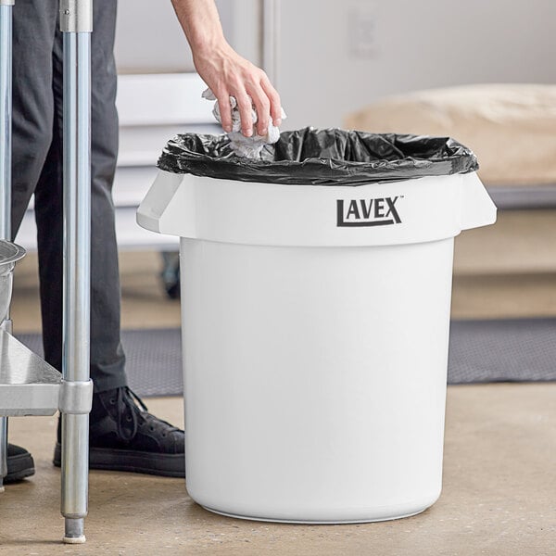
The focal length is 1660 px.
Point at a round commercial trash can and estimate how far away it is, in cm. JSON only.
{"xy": [316, 340], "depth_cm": 264.2}
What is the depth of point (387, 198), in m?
2.603
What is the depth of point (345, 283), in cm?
262.7
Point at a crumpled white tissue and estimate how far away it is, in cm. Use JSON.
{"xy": [236, 134], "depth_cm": 274.7}
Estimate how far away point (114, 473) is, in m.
2.990
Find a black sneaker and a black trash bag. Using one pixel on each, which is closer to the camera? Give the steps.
Black sneaker: pixel (131, 437), depth ≈ 298.1 cm
Black trash bag: pixel (320, 158), depth ≈ 264.6 cm
Comparison: 264.6 < 298.1
Closer to the camera: black trash bag
